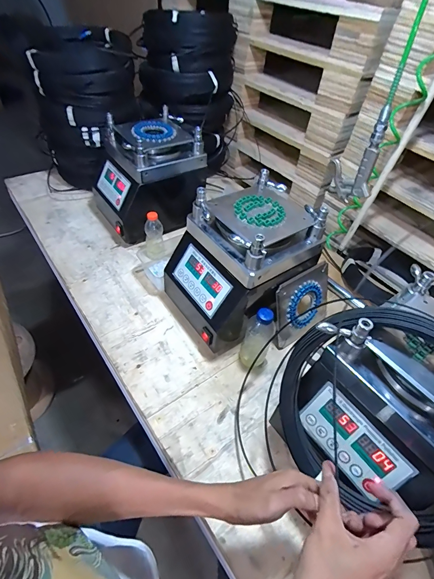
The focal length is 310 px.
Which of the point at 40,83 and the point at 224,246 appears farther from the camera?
the point at 40,83

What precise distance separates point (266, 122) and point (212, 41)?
1.115 feet

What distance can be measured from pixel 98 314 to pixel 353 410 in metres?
0.591

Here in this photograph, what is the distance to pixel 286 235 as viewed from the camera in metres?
0.592

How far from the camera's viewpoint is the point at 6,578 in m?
0.213

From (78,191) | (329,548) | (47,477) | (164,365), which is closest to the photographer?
(329,548)

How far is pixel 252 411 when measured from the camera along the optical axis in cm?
62.6

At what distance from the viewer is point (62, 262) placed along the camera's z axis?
0.887 m

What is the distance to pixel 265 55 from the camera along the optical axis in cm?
121.8

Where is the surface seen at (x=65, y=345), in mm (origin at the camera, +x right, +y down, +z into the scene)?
(-841, 308, 1704)

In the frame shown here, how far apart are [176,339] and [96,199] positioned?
66.3 centimetres

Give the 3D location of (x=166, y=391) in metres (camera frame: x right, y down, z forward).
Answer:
(-0.106, 0.213, 0.639)

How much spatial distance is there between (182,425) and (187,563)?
0.836m

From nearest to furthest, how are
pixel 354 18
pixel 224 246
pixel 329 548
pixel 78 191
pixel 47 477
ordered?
pixel 329 548 < pixel 47 477 < pixel 224 246 < pixel 354 18 < pixel 78 191

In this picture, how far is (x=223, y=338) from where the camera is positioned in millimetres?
711

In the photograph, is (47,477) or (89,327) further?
(89,327)

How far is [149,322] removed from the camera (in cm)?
75.9

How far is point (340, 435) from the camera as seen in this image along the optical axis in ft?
1.524

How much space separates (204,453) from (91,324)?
39.4cm

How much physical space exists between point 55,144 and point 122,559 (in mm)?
1177

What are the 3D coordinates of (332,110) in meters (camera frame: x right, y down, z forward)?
(0.366, -0.570, 0.979)

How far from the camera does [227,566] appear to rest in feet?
1.548

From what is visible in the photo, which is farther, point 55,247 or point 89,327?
point 55,247
